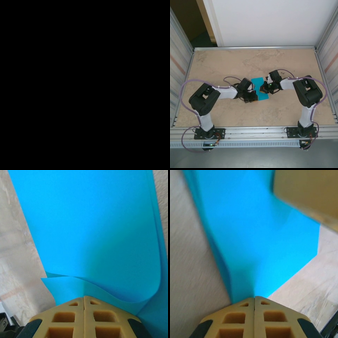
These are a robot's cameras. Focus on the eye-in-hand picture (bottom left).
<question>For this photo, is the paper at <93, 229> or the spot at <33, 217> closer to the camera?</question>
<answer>The paper at <93, 229>.</answer>
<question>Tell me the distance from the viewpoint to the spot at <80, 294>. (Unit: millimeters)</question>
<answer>97 mm.</answer>
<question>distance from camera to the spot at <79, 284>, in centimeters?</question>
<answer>9.3 cm.</answer>
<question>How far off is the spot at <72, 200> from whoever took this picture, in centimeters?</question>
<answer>7.1 cm.</answer>
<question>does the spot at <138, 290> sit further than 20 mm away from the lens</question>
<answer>Yes.</answer>
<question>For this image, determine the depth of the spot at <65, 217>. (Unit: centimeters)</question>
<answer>8.0 cm.</answer>
